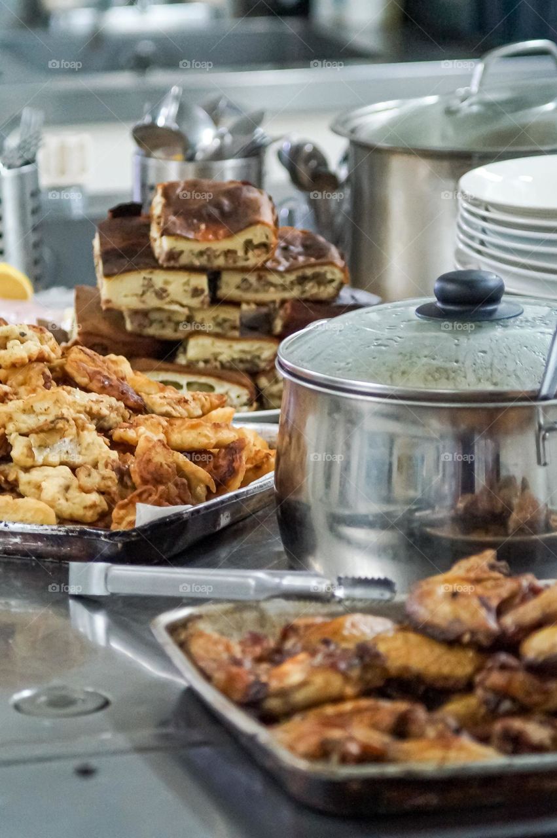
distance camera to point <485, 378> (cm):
111.2
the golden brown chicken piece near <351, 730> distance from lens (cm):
92.3
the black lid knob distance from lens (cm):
116.0
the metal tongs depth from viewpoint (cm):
111.5
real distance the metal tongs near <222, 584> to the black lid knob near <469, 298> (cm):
25.1
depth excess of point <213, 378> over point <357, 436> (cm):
54.9
